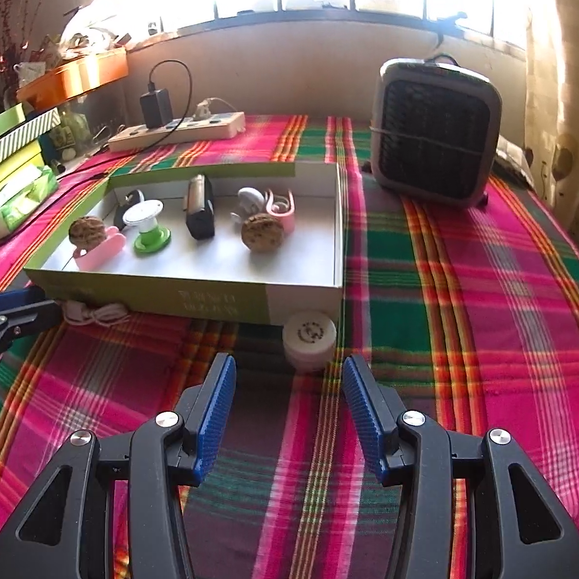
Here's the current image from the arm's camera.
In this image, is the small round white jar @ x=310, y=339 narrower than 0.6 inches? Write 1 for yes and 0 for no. 0
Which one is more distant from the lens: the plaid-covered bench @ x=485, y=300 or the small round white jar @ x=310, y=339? It would be the plaid-covered bench.
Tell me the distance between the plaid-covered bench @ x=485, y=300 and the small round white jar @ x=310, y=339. Approximately 5.1 inches.
